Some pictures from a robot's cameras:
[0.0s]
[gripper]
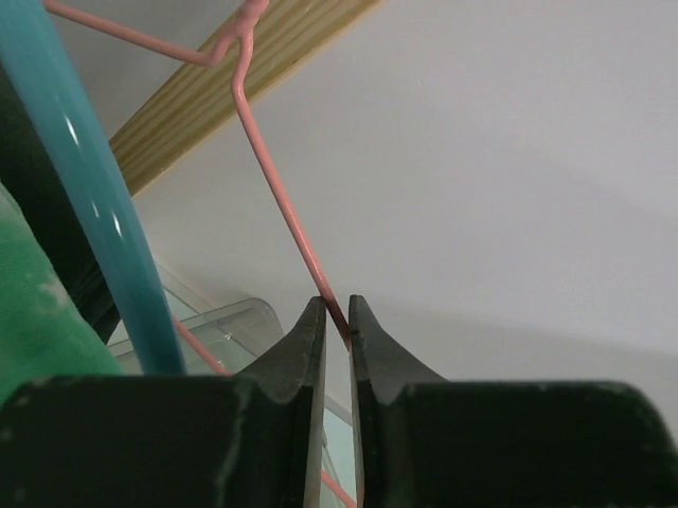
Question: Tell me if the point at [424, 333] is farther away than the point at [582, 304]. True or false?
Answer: true

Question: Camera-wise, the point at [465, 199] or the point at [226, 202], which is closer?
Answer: the point at [465, 199]

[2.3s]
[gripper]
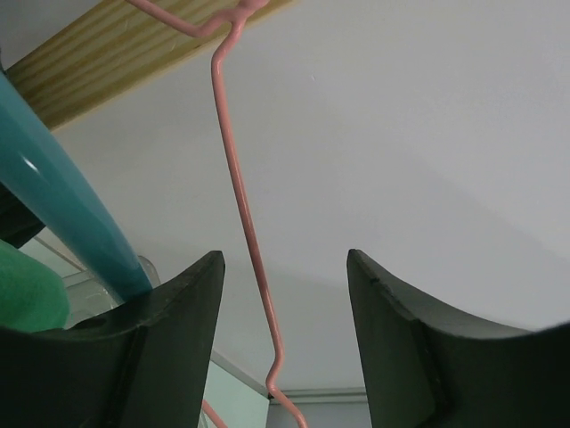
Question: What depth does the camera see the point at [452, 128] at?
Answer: approximately 33.7 centimetres

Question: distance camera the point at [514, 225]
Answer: approximately 41.2 centimetres

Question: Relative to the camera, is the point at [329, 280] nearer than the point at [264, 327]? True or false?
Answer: true

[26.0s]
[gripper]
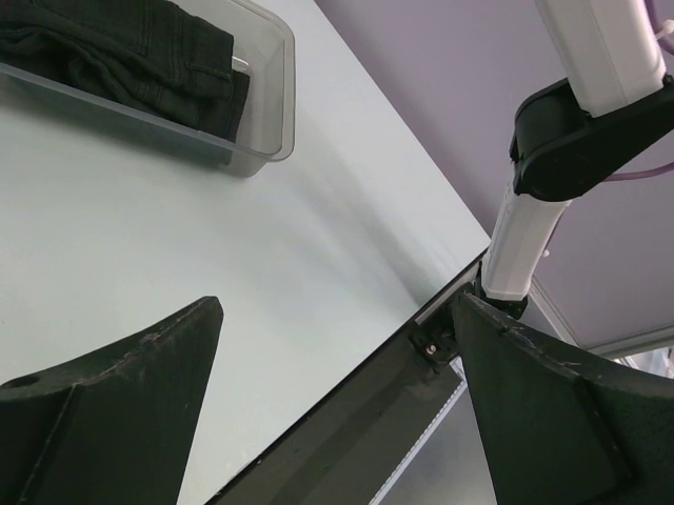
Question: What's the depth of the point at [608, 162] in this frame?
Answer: approximately 34.0 centimetres

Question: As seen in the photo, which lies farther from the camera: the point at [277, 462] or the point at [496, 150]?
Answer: the point at [496, 150]

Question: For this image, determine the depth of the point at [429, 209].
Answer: approximately 80.1 centimetres

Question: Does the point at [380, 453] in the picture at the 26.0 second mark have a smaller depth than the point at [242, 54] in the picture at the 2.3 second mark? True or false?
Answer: false

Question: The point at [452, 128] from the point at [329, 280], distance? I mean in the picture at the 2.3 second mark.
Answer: approximately 28.9 centimetres

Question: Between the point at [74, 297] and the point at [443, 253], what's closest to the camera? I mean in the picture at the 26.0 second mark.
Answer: the point at [74, 297]

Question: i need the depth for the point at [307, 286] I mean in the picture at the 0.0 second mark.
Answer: approximately 58.6 centimetres

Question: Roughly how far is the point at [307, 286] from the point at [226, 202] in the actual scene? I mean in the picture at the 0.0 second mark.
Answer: approximately 16.3 centimetres

